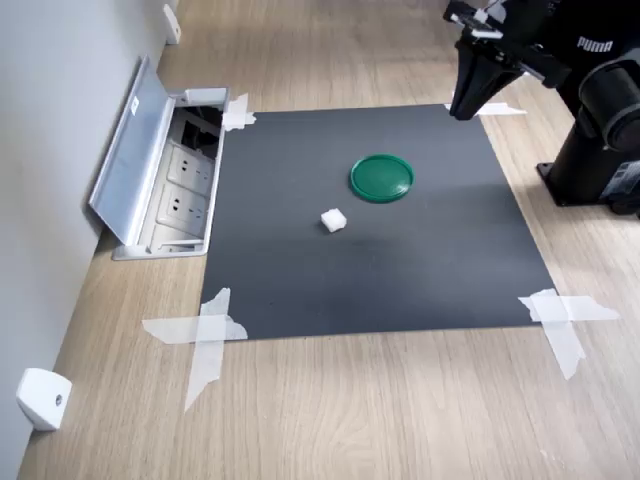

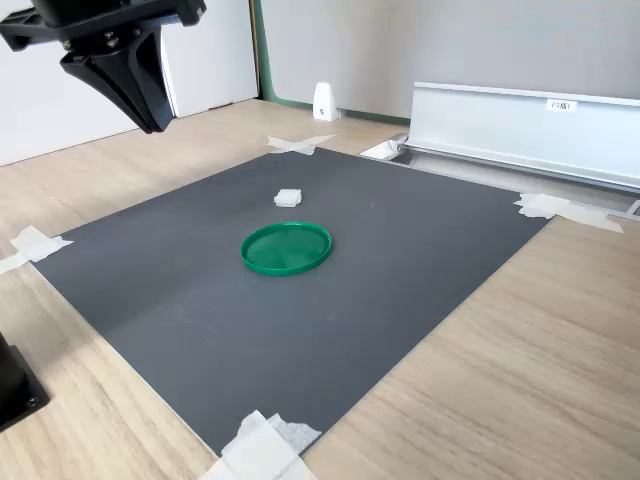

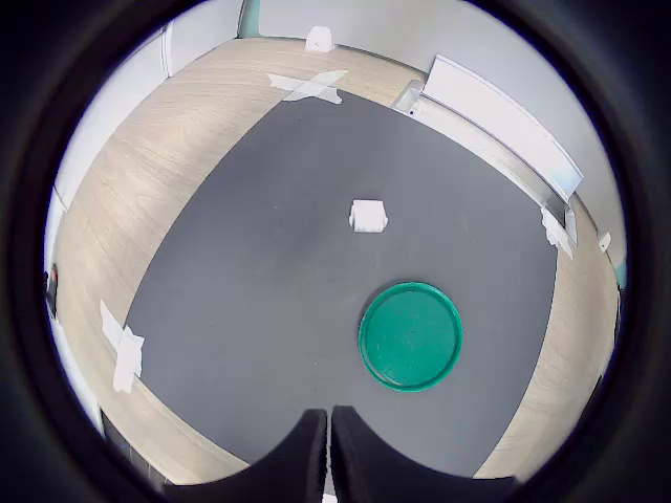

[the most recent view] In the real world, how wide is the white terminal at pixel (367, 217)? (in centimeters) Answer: approximately 3.1 cm
